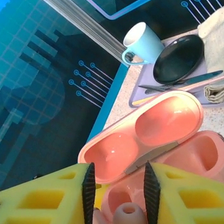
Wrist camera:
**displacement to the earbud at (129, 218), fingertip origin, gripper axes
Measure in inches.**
0.1 inches to the right; 0.1 inches down; 0.6 inches back

